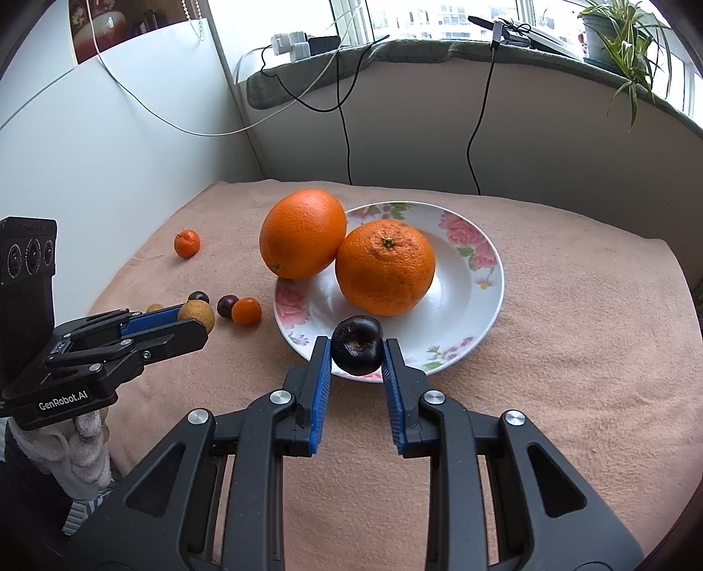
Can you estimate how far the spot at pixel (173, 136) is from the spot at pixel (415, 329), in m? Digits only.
0.54
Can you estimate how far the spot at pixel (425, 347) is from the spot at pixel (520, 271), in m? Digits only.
0.12
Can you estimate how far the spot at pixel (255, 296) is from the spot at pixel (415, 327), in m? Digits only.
0.16
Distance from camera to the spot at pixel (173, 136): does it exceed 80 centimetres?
no
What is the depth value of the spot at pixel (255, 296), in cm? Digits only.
26
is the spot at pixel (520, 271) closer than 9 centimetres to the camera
no
